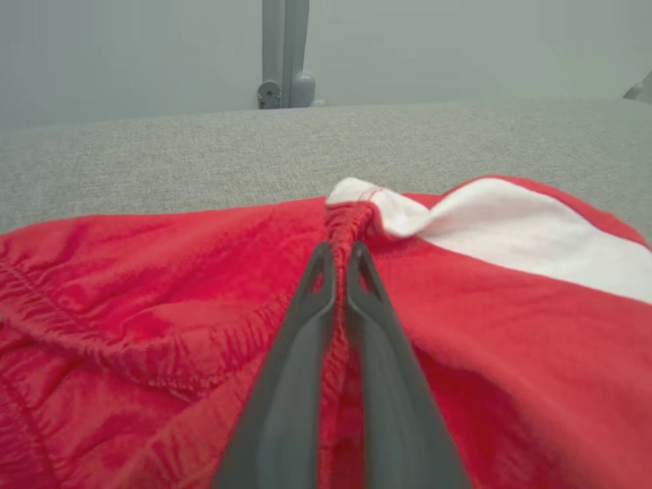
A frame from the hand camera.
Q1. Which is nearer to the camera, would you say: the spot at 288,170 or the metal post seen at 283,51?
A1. spot at 288,170

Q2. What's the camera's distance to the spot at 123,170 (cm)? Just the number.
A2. 16.2

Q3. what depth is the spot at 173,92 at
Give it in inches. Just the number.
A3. 17.3

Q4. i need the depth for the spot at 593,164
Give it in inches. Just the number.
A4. 9.8

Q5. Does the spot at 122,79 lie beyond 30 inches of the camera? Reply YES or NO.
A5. NO

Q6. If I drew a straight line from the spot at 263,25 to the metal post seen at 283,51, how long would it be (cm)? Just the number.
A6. 4.0

